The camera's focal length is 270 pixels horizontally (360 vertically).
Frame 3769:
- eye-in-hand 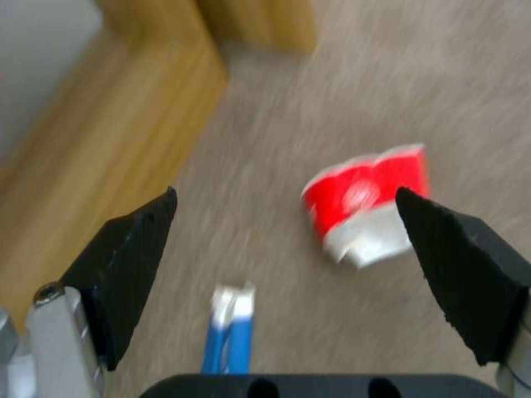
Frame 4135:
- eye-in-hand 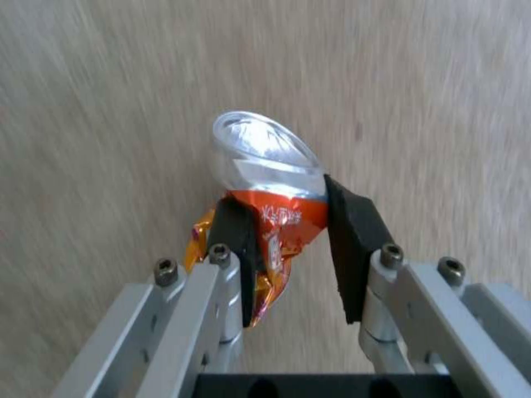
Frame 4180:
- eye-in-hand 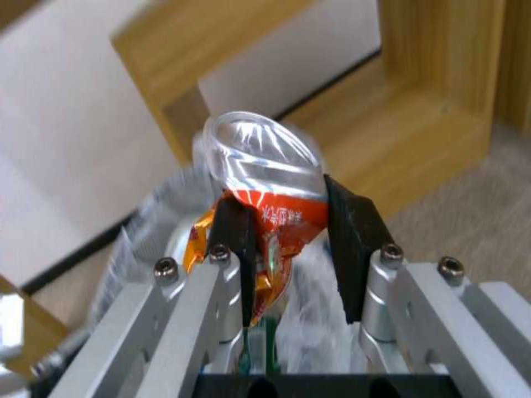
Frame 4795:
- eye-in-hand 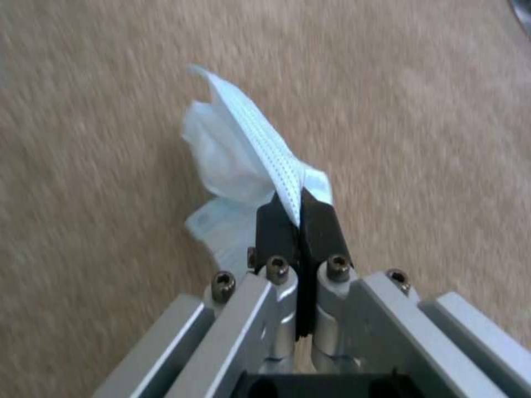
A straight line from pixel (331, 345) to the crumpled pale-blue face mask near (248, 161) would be 0.080 m long.
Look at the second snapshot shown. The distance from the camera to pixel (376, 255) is 0.090 m.
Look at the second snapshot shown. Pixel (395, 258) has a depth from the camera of 0.085 m.
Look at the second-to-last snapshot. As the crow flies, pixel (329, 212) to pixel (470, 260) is 0.475 m.
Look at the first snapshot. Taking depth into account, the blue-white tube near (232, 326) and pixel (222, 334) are 0.017 m apart.
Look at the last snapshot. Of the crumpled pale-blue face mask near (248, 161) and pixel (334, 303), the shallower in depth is pixel (334, 303).
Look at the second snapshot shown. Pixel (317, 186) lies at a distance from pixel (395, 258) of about 0.047 m.
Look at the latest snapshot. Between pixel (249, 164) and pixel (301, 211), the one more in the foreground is pixel (301, 211).
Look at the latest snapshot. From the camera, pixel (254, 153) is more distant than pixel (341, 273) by 0.047 m.
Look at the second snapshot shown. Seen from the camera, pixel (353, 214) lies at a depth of 0.106 m.
